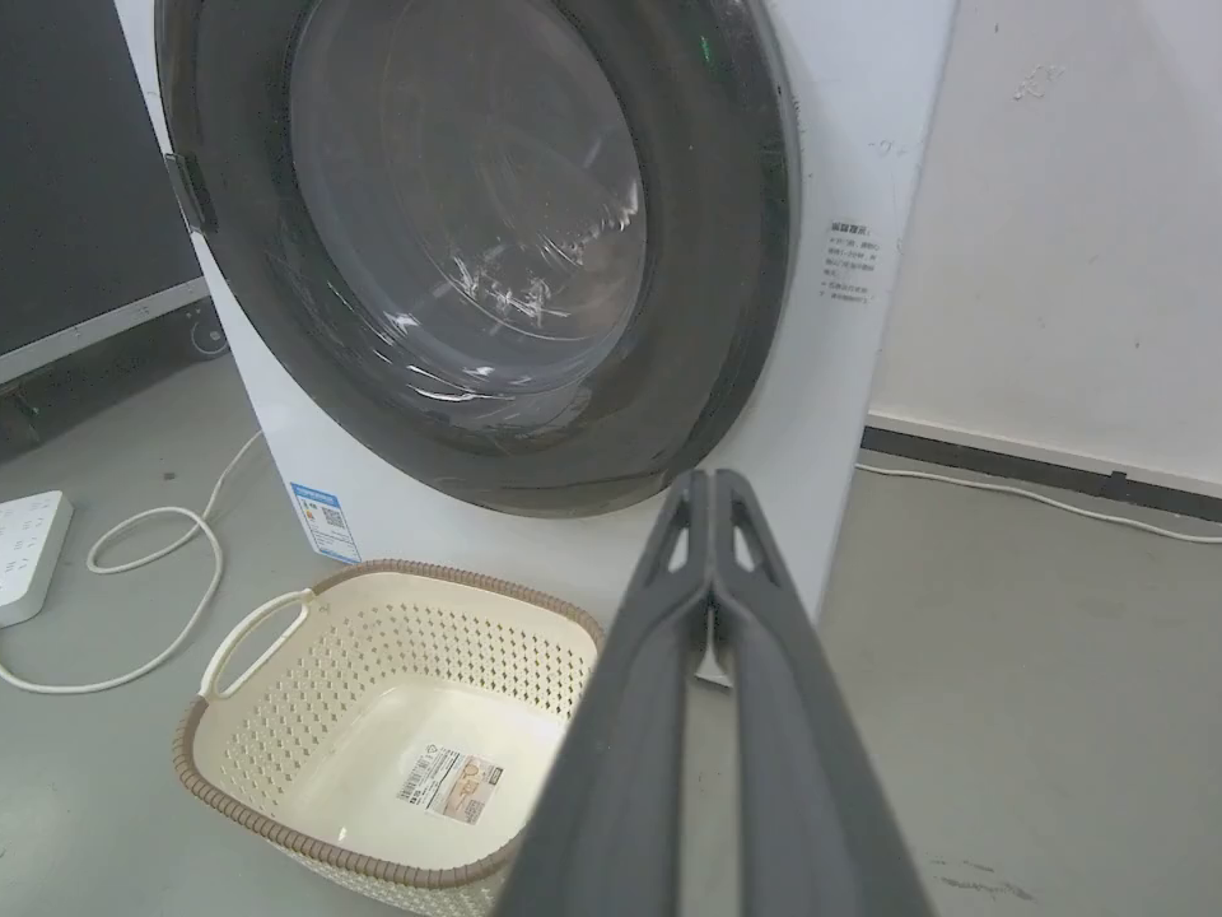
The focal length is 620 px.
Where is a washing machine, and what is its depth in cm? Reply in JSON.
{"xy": [542, 201], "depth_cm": 46.1}
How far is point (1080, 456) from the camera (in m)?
0.930
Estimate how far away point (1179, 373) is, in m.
0.830
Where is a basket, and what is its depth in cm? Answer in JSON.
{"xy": [373, 746], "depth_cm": 59.3}
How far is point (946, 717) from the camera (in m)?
0.651
